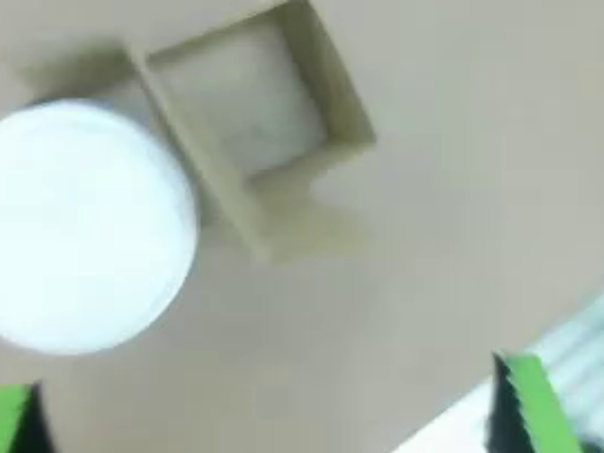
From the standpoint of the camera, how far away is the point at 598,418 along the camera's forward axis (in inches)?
27.02

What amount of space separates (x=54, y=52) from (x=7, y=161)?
0.623ft

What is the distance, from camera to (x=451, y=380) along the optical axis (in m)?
0.497

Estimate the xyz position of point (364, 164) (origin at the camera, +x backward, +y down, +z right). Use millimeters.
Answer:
(-471, -36, 37)

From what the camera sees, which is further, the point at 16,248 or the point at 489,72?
the point at 489,72

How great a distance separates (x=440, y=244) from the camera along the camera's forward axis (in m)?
0.487

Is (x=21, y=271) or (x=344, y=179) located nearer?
(x=21, y=271)

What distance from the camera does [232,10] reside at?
17.59 inches

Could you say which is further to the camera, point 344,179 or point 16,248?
point 344,179

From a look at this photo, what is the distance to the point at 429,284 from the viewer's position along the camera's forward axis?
0.488m

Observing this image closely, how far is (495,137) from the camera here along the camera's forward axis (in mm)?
490

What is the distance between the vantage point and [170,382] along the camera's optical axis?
1.496 ft

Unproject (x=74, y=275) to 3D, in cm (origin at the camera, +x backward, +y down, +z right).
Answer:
(-26.7, 1.7, -7.7)

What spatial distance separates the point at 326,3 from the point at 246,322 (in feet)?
0.626

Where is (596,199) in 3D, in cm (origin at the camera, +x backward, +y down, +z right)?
(-51.0, -1.6, 19.4)

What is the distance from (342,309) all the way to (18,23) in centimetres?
24.8

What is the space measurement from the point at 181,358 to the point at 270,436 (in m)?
0.073

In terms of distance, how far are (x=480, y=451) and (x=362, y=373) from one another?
242mm

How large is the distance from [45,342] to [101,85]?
0.666 ft

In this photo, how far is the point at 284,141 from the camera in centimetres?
46.0

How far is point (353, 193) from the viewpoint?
0.472 metres
